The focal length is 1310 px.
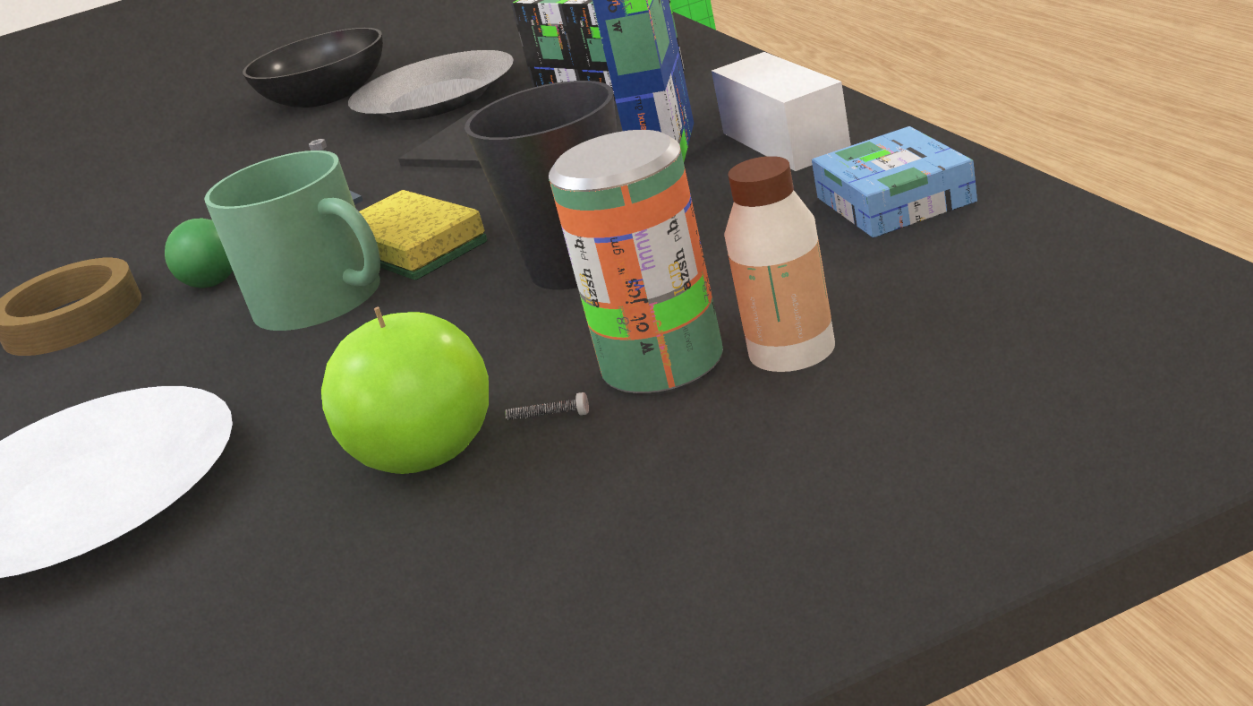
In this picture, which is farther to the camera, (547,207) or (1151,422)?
(547,207)

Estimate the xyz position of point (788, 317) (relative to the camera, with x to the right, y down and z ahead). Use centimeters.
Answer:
(8.0, -1.8, 65.0)

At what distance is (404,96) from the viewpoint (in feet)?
4.077

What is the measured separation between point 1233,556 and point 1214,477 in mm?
32

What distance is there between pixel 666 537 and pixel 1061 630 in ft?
0.542

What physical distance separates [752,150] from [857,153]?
134 millimetres

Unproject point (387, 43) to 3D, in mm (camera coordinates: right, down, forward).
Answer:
(-266, -343, 1457)

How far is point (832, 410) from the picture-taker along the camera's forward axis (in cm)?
62.6

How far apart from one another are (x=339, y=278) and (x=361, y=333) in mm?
212

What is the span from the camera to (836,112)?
0.883m

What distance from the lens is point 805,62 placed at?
3.295m

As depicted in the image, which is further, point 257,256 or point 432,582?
point 257,256

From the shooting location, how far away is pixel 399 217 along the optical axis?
0.909 meters

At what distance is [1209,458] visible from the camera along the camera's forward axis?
53.4 cm

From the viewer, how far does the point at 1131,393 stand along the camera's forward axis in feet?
1.918

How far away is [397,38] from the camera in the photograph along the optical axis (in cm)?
146.4

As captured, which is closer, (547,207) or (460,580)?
(460,580)
